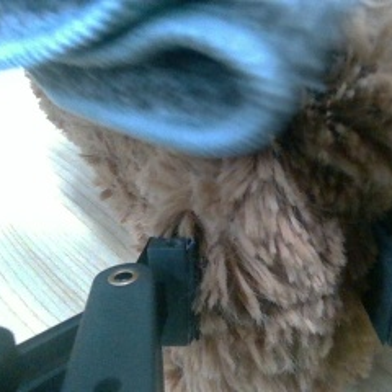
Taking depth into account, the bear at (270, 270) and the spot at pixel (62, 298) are 12.4 cm apart.
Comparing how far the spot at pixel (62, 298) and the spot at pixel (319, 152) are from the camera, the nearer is the spot at pixel (319, 152).
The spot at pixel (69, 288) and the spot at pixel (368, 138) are 14.7 cm apart.
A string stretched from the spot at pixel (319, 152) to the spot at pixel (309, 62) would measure 1.7 cm.
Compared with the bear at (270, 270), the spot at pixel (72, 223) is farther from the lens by 13.0 cm.
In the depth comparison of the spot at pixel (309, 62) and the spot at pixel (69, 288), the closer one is the spot at pixel (309, 62).
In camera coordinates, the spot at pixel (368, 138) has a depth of 6.3 cm.
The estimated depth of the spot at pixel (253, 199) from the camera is 7.0 cm.
